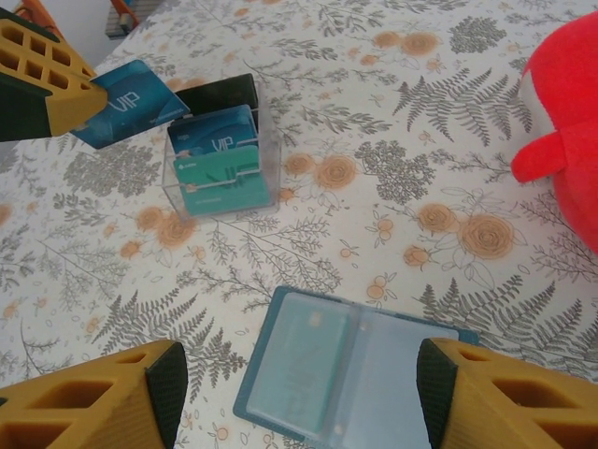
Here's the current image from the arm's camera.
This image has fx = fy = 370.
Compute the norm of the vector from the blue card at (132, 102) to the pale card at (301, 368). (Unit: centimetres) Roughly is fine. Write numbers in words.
twenty-two centimetres
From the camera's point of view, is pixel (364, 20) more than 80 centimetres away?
no
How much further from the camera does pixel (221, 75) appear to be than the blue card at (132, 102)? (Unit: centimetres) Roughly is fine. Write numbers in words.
twenty-five centimetres
